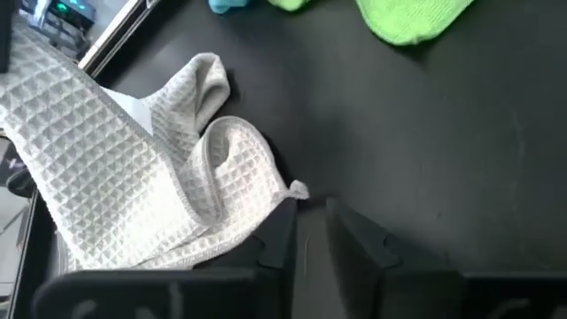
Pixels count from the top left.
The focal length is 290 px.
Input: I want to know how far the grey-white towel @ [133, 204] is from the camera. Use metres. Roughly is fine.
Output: around 0.18 m
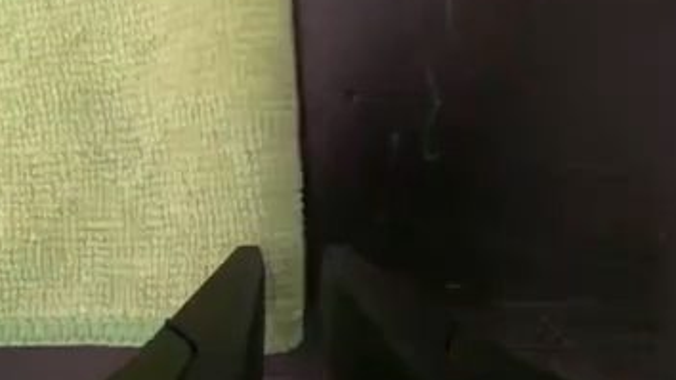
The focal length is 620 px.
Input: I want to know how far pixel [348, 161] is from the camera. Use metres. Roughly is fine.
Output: around 0.12 m
